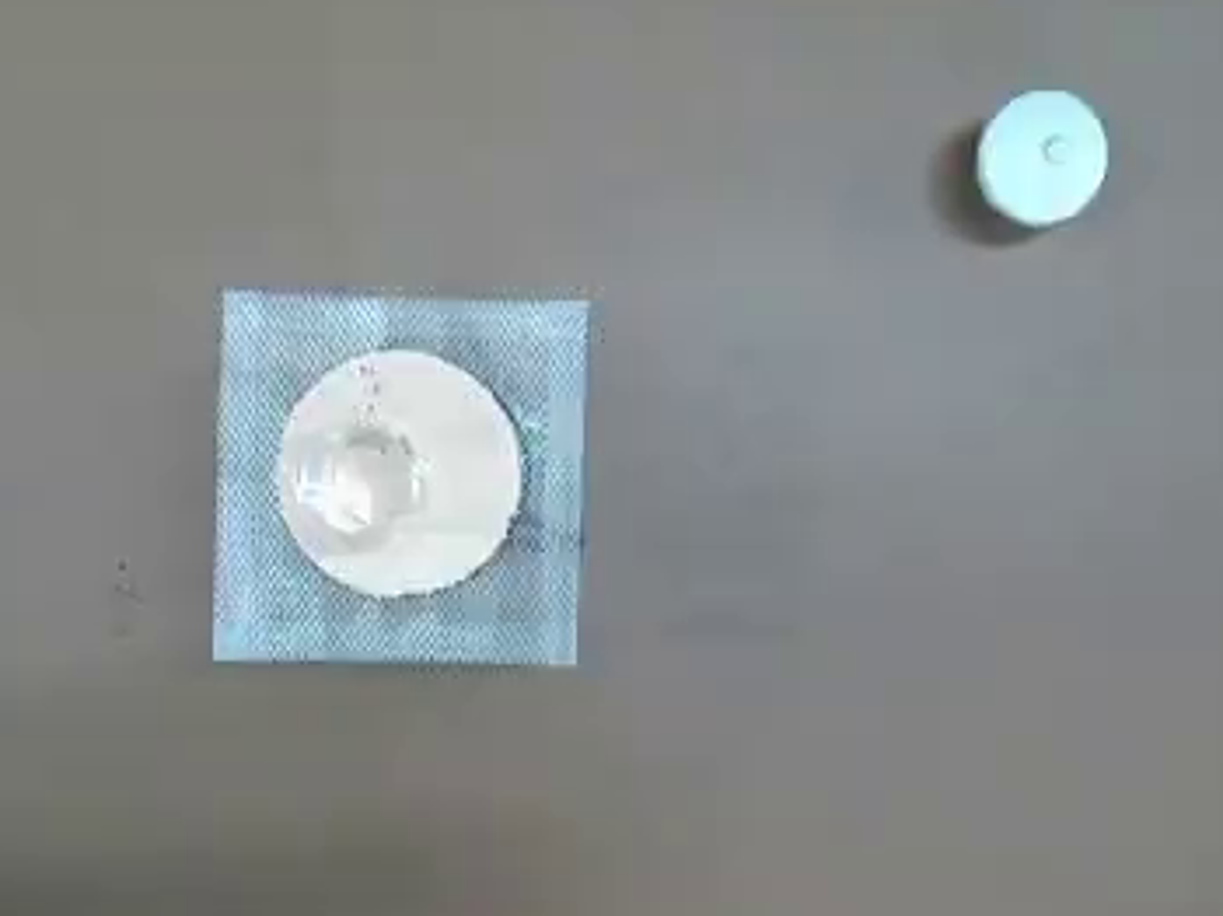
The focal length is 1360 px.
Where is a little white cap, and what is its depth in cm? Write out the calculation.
Location: (1043, 152)
Edges: (1043, 92), (1043, 225)
Apparent size = 225 - 92 = 133 px
True size ≈ 5.2 cm
Depth = focal length * true size / apparent size = 1360 * 5.2 / 133 = 53.2 cm
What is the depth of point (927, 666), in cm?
59.4
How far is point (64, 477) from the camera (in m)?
0.592
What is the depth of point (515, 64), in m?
0.572
